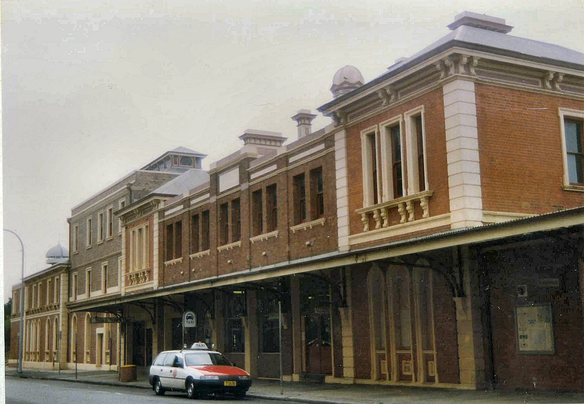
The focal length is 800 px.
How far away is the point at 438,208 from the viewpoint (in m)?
19.5

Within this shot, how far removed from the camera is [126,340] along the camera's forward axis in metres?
40.4

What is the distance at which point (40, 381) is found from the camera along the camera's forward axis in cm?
3553

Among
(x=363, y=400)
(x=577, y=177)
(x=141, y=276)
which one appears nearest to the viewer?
(x=363, y=400)

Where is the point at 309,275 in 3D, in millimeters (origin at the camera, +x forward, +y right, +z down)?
(23438, 500, 2152)

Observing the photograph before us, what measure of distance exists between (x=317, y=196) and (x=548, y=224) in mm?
11682

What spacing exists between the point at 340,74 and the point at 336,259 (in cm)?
794

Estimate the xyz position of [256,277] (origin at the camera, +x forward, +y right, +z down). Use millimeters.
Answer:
(24203, -1067, 2270)

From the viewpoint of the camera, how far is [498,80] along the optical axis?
19812 mm

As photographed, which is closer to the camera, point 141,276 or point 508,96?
point 508,96

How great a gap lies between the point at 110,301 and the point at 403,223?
1829 cm

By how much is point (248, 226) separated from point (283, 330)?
4335 mm

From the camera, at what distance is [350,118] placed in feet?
75.9

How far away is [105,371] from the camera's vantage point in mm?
42906

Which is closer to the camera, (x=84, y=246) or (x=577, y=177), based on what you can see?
(x=577, y=177)

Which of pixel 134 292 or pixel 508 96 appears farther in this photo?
pixel 134 292

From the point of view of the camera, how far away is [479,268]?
733 inches

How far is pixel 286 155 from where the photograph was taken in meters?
26.9

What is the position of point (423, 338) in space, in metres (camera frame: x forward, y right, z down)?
(20.39, 3.36, 3.47)

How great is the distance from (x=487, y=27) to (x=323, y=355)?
35.8 ft

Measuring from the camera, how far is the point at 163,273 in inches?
1449

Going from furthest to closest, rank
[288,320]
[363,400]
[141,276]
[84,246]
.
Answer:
1. [84,246]
2. [141,276]
3. [288,320]
4. [363,400]

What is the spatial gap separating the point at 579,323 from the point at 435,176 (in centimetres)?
512
